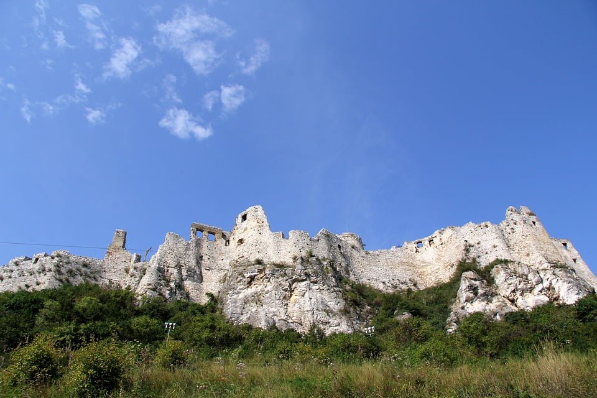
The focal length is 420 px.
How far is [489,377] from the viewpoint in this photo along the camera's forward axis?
457 inches

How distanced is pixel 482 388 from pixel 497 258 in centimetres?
2567

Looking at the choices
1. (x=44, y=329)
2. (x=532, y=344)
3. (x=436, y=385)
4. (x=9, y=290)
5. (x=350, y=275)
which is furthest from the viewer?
(x=350, y=275)

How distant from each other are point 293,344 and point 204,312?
32.9 feet

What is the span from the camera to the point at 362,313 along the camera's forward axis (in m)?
30.4

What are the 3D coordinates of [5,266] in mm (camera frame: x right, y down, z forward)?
(-22140, 5095, 32000)

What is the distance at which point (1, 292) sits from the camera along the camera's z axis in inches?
1166

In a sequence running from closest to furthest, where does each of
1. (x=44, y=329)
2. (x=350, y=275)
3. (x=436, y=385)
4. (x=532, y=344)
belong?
(x=436, y=385), (x=532, y=344), (x=44, y=329), (x=350, y=275)

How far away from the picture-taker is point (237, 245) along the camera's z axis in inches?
1459

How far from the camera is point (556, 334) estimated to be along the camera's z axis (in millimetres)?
19859

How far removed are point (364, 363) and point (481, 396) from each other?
441 centimetres

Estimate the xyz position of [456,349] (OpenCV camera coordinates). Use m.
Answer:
(6.90, 6.61, 18.56)

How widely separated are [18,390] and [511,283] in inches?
1168

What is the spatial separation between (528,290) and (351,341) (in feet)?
51.7

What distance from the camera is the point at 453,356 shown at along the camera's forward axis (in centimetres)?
1647

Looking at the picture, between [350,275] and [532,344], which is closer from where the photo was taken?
[532,344]

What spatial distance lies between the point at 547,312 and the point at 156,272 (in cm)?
2730

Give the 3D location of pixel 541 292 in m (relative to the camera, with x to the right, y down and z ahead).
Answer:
(16.73, 6.45, 29.20)

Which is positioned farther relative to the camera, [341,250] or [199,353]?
[341,250]

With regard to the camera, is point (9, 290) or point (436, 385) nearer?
point (436, 385)

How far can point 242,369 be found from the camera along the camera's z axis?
565 inches

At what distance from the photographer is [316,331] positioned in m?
26.8

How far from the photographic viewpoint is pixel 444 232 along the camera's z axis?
4081cm
